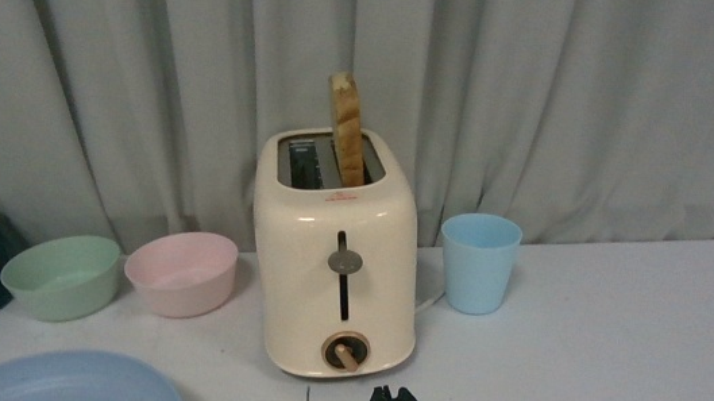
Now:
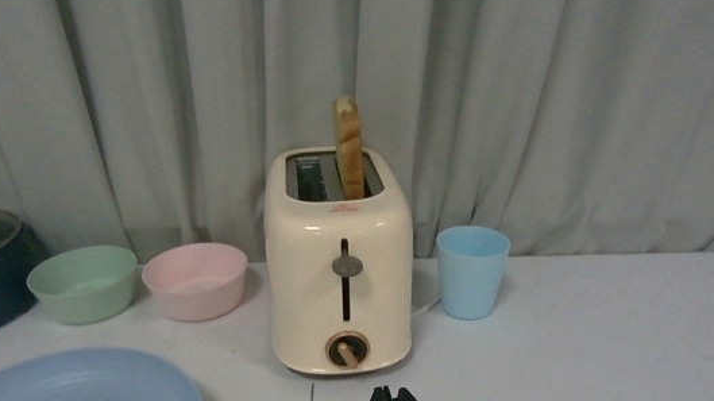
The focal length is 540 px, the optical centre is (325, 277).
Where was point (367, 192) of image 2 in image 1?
[367, 178]
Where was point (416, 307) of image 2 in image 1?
[419, 301]
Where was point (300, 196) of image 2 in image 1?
[293, 183]
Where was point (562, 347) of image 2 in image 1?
[577, 345]
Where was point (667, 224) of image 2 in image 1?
[687, 210]
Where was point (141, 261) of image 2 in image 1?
[125, 251]
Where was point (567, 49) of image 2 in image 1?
[585, 19]
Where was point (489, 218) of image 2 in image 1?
[497, 203]
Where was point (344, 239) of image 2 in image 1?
[342, 232]
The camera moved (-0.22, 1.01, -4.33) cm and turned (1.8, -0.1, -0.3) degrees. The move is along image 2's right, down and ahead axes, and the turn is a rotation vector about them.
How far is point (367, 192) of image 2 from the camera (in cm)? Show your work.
Same point in image 1: (367, 178)
Lens distortion: small
Without the rotation = (367, 178) rotated by (-1.8, 0.1, 0.3) degrees = (368, 196)
Parallax in y = 196 - 192 = 4 px, too small to triangulate
Estimated depth: about 51.9 cm
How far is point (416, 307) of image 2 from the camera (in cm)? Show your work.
Same point in image 1: (419, 301)
Lens distortion: small
Without the rotation = (419, 301) rotated by (-1.8, 0.1, 0.3) degrees = (420, 319)
Parallax in y = 319 - 307 = 12 px
Pixels from centre = 319 - 277 = 42 px
Depth = (focal length * move down - pixels from centre * move ahead) / parallax = (540 * 1.01 - 42 * (-4.33)) / 12 = (545.4 - (-181.86)) / 12 = 727.26 / 12 = 60.6 cm
